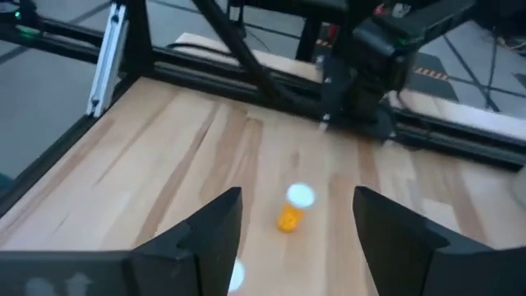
### How far forward along the gripper's pointing direction does the pale orange medicine bottle near (300, 192) sit relative to the gripper's fingertips?
A: 23.1 cm
B: 13.2 cm
B

### Which way to the pale orange medicine bottle near (300, 192) from the tool tip, left or right?
A: left
B: right
B

